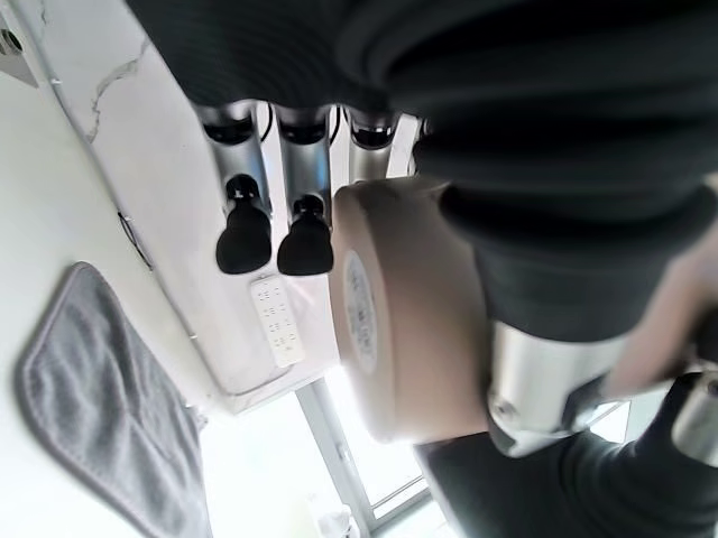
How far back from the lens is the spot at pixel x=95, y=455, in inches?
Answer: That's 9.7 in.
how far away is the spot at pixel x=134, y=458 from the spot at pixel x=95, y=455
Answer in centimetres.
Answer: ~4.9 cm
